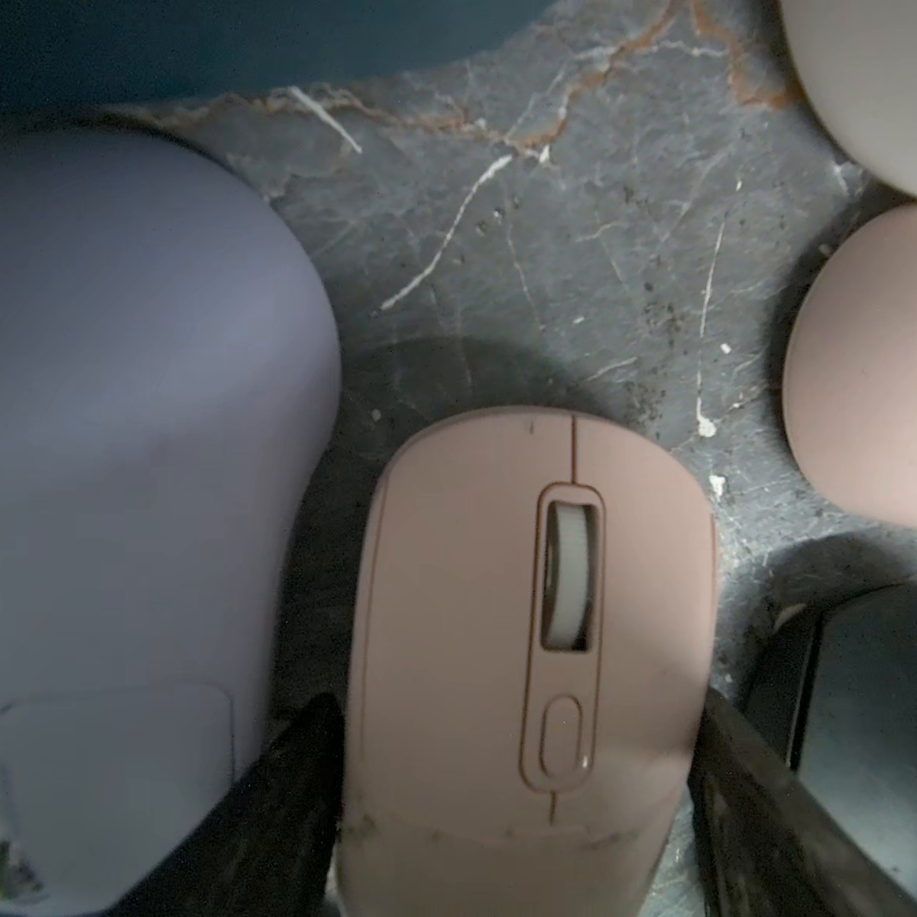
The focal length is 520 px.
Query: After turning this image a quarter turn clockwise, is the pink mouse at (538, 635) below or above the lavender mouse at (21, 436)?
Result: Below.
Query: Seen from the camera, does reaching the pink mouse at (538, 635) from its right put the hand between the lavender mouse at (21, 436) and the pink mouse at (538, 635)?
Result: No.
